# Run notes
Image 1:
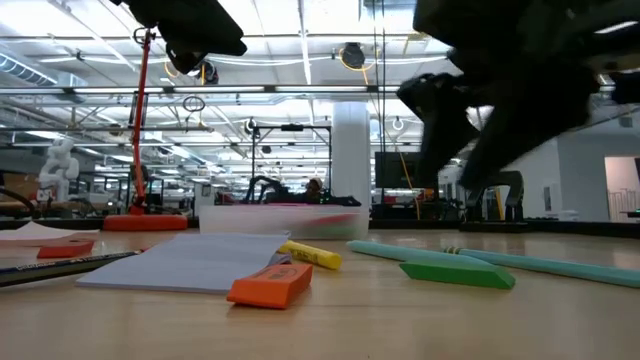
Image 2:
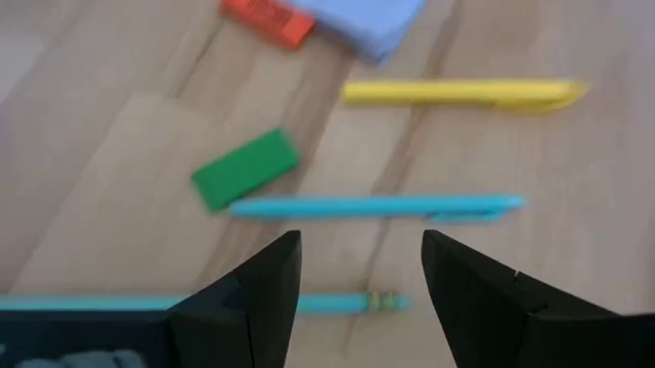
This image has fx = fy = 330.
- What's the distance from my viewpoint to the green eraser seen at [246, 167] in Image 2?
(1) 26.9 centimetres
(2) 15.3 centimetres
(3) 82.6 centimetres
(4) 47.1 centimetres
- 2
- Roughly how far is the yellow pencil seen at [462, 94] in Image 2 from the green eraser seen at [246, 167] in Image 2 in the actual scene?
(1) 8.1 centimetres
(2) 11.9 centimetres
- 2
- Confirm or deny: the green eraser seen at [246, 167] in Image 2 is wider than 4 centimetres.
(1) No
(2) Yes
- 1
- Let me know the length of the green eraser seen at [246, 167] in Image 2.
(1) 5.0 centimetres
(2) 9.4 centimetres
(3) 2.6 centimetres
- 1
